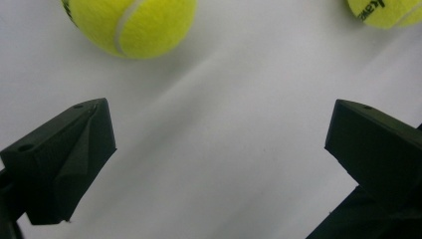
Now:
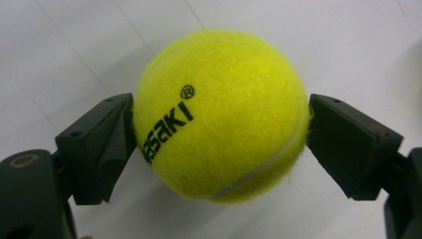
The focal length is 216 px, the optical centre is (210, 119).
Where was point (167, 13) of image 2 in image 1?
out of view
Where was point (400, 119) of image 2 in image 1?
[313, 24]
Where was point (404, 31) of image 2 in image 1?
out of view
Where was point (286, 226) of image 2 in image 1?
[216, 112]
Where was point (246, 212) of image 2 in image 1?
[180, 99]
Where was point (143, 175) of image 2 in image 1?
[88, 66]
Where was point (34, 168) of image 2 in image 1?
on the gripper
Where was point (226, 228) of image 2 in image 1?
[164, 112]
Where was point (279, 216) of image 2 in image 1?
[209, 104]
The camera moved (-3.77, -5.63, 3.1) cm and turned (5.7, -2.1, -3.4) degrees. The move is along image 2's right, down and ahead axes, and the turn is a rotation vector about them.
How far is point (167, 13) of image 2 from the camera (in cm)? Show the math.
Match in image 1: out of view, so can't triangulate
Depth by eye: about 11.5 cm
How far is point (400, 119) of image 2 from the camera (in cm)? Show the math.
Match in image 1: (313, 24)
Lens distortion: small
Corrected for the turn = (313, 24) rotated by (-5.7, 2.1, 3.4) degrees = (324, 53)
Parallax in x = 324 - 400 = -76 px
Pixels from centre = 324 - 210 = 114 px
Depth = (focal length * move right - pixels from centre * move ahead) / parallax = (216 * (-3.77) - 114 * 3.1) / (-76) = (-814.32 - 353.4) / (-76) = -1167.72 / (-76) = 15.4 cm
